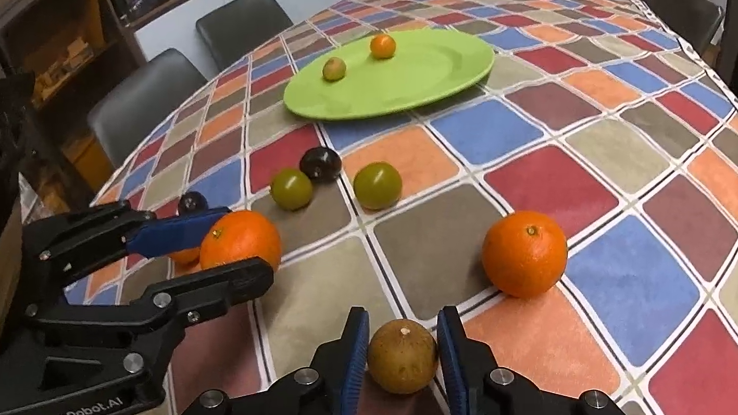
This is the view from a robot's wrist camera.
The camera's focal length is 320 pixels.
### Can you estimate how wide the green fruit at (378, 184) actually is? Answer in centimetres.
About 2.8 cm

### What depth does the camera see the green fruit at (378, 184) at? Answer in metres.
About 0.181 m

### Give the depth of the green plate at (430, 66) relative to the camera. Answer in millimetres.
About 309 mm

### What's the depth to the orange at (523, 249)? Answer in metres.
About 0.126 m

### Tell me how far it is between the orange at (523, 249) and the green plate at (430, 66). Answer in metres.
About 0.258 m

